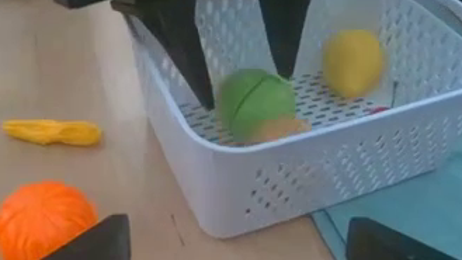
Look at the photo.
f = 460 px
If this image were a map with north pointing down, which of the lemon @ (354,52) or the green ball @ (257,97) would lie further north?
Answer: The green ball
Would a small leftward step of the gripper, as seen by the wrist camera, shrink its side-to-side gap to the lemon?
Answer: No
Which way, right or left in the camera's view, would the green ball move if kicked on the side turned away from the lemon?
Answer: Right
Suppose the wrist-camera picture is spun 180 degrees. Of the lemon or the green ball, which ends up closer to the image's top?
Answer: The green ball
